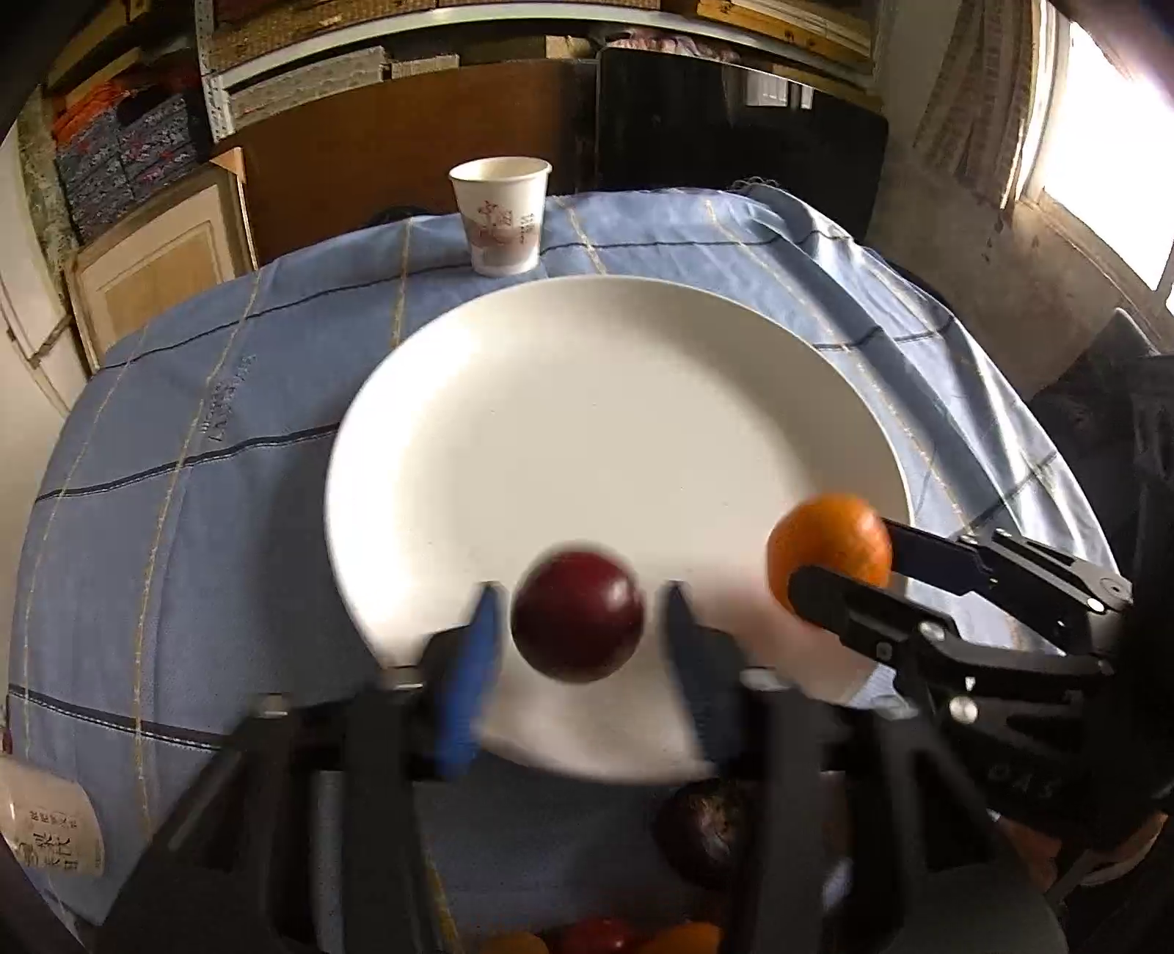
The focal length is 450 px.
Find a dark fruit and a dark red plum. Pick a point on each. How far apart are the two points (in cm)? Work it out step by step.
Dark fruit: at (705, 830), depth ≈ 10.9 cm
Dark red plum: at (578, 617), depth ≈ 11.1 cm
Offset in the image plane ≈ 8.7 cm
Depth offset = 11.1 - 10.9 = 0.2 cm
Straight-line distance = sqrt(offset in the image plane^2 + depth offset^2) = sqrt(8.7^2 + 0.2^2) = 8.7 cm
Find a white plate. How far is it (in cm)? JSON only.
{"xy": [588, 404], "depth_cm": 23.4}
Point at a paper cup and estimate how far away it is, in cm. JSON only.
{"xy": [503, 217], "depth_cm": 27.6}
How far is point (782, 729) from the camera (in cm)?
6.2
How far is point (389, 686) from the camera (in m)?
0.075
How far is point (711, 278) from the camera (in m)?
0.334
